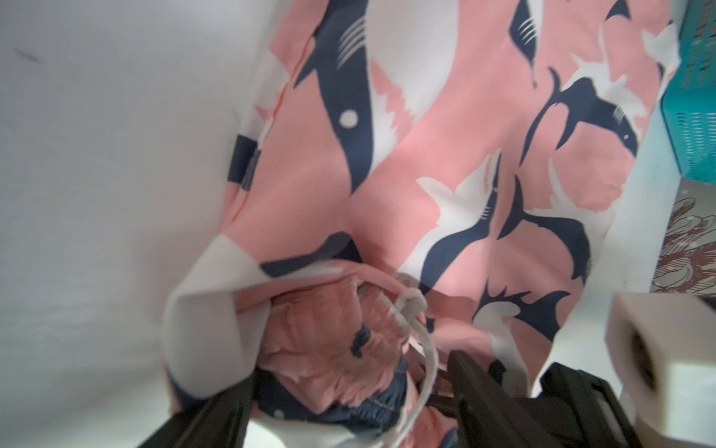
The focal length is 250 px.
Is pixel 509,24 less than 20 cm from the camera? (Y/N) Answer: Y
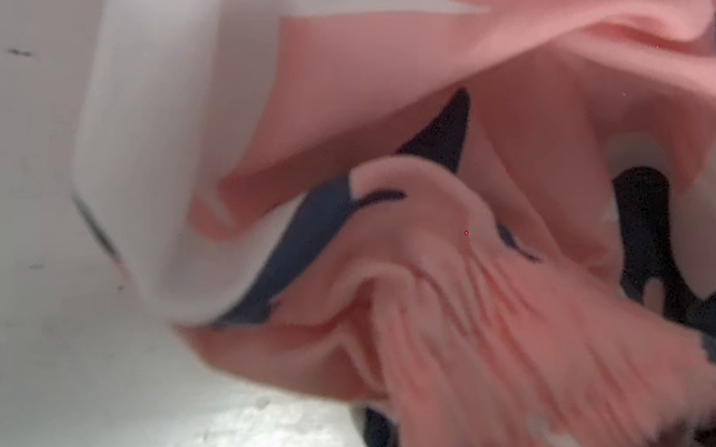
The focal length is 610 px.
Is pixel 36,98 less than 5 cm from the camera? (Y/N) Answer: N
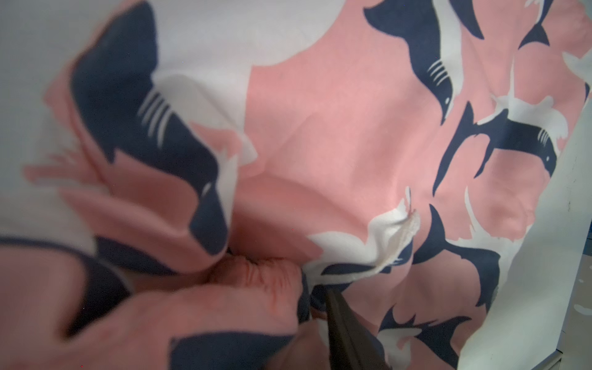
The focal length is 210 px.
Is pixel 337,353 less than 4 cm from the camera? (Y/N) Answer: N
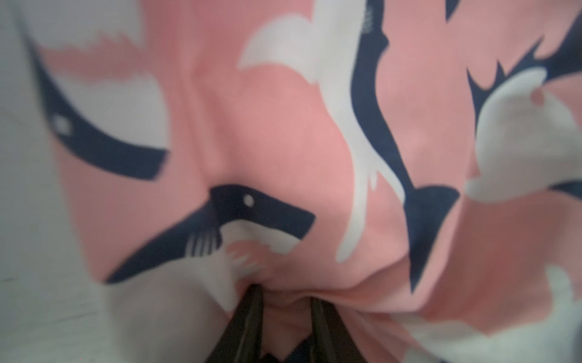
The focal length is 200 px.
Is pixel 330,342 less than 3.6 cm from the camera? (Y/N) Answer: N
